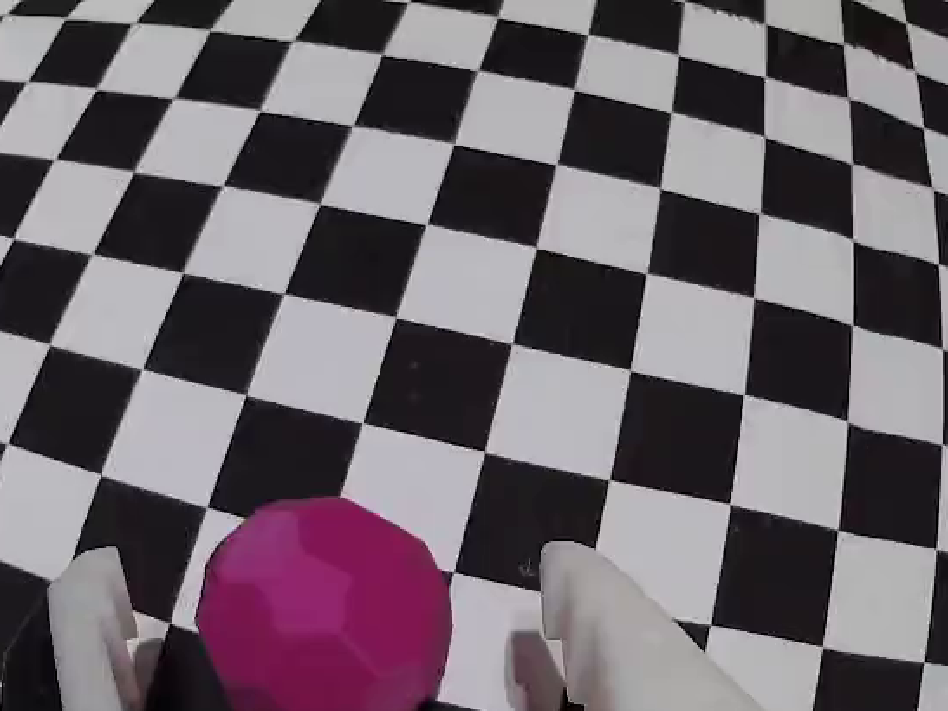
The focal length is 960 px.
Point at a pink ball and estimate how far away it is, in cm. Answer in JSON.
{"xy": [326, 626], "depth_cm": 10.7}
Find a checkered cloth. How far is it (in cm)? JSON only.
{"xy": [567, 260], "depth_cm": 16.7}
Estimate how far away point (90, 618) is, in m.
0.10
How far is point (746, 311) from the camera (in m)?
0.16
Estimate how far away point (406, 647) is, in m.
0.11
